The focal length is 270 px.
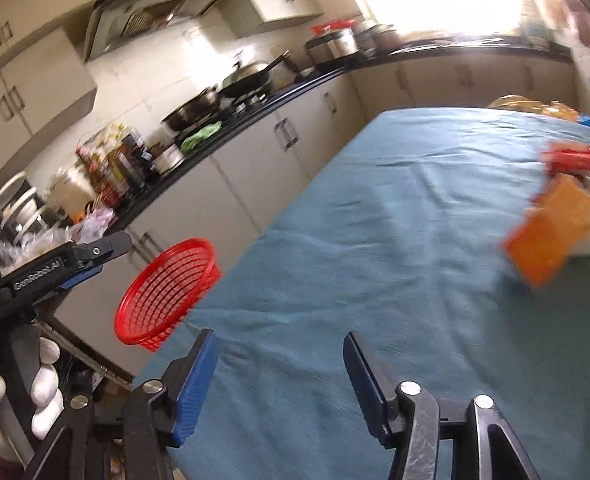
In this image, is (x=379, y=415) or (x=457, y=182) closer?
(x=379, y=415)

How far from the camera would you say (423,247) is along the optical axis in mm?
225

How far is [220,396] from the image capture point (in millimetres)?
186

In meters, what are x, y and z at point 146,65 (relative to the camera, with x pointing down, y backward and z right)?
(-0.993, -1.069, -0.788)

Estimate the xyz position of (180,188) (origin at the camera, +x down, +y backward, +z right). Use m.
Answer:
(-0.182, -0.841, -0.386)

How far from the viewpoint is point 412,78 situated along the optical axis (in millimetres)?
1237

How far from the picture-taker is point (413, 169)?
0.330 metres

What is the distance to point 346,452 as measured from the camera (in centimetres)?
12.2

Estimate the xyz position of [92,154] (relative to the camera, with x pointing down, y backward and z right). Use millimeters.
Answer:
(-334, -726, -724)

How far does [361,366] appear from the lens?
8.5cm

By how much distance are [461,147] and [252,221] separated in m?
0.875

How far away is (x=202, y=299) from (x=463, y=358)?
0.893 ft

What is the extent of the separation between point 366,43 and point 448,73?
29.25 inches

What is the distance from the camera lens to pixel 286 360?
0.193m

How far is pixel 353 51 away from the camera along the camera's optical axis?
139.8 centimetres

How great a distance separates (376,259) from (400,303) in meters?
0.055

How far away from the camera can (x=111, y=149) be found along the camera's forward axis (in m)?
0.724

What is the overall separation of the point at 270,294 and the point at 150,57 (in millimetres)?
1569

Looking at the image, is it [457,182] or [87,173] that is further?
[87,173]

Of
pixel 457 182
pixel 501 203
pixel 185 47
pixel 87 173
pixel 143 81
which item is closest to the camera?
pixel 501 203

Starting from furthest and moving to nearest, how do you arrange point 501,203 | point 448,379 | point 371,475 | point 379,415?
point 501,203, point 448,379, point 371,475, point 379,415

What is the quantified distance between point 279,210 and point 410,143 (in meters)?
0.845

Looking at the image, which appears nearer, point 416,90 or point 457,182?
point 457,182
